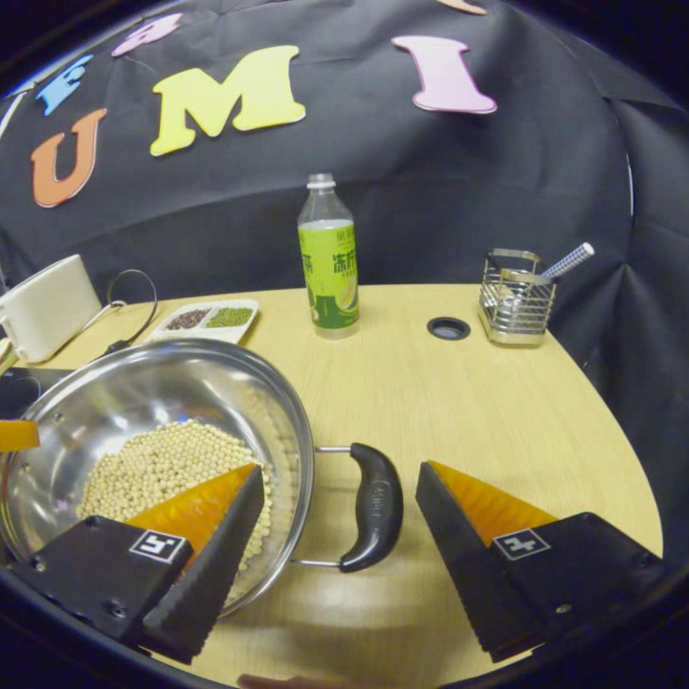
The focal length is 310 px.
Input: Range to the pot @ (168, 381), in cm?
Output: It's 25.5 centimetres away.
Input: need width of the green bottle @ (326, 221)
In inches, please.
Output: Close to 2.3 inches.
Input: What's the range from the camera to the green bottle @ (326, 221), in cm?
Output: That's 29.9 centimetres.
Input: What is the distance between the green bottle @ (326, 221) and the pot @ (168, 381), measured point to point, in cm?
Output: Somewhere around 24.0 centimetres.
